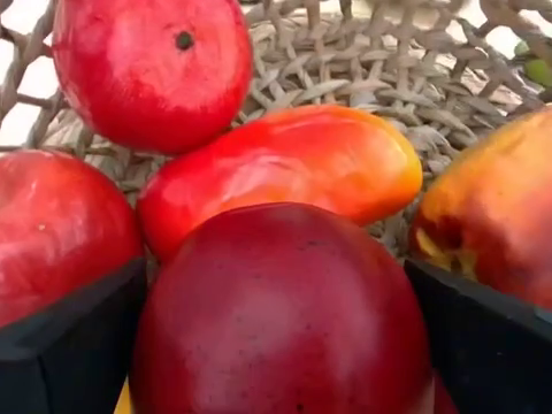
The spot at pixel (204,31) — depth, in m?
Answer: 0.119 meters
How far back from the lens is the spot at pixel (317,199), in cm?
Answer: 12.7 centimeters
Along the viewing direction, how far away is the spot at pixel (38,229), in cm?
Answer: 10.5 centimeters
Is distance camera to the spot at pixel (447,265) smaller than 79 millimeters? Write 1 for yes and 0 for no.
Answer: 0
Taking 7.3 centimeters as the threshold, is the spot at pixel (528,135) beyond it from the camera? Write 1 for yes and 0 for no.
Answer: 1
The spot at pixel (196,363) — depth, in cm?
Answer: 7.1 centimeters
